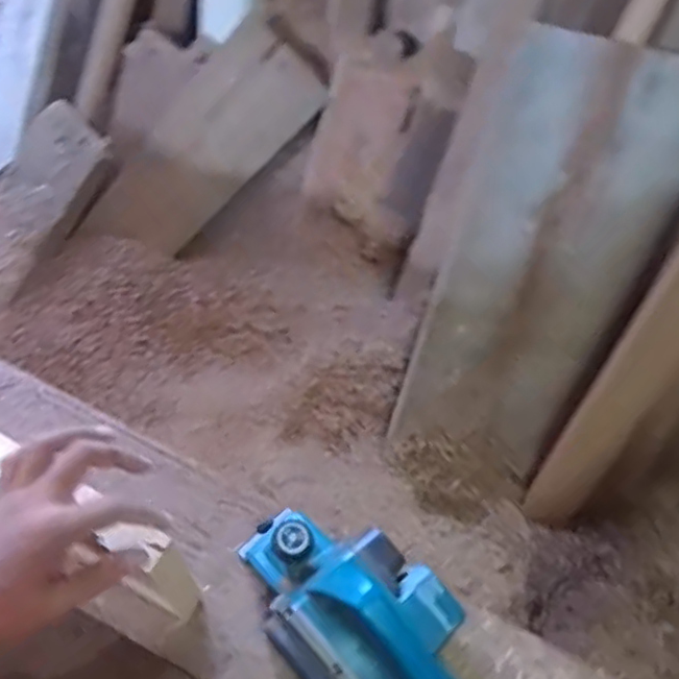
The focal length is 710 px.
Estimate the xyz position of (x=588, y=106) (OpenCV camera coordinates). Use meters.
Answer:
(0.308, -0.290, 0.928)

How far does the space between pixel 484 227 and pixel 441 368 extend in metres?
0.236

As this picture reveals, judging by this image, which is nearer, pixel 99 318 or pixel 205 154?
pixel 205 154

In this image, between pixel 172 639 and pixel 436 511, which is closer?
pixel 172 639

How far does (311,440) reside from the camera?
1.298 m

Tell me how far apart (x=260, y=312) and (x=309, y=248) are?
6.11 inches

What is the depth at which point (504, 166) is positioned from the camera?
0.986m

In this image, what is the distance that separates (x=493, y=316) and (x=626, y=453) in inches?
12.47

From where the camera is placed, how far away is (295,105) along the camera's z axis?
1212mm

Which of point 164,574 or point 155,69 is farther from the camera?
point 155,69

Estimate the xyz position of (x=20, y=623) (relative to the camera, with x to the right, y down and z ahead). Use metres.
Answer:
(-0.203, 0.181, 0.426)

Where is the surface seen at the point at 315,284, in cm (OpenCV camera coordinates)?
(-4.8, -10.5, 135.6)

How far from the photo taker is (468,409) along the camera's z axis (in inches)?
45.97

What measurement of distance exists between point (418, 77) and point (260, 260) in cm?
44.1

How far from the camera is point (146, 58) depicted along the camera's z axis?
53.10 inches

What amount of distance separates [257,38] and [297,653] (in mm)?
943

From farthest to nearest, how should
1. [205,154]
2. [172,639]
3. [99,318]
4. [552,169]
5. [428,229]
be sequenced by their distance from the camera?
[99,318], [205,154], [428,229], [552,169], [172,639]

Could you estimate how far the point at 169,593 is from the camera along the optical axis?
2.389ft

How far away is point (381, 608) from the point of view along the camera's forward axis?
61.0 centimetres

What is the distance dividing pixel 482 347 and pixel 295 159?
50.7cm

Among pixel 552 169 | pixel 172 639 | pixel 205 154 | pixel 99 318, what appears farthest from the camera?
pixel 99 318

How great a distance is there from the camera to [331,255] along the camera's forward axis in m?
1.338

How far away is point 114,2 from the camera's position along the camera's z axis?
4.424ft
